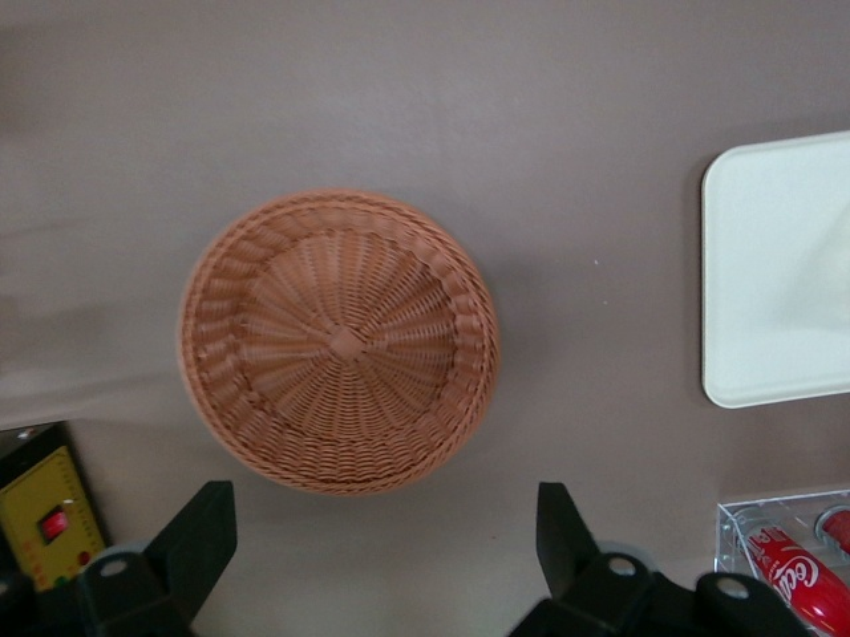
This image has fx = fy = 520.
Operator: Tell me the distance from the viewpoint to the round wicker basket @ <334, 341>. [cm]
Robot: 51.4
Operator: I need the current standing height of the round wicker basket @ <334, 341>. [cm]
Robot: 5.6
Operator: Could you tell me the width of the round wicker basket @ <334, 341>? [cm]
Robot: 28.9
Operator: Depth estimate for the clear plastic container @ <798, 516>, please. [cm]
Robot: 58.8
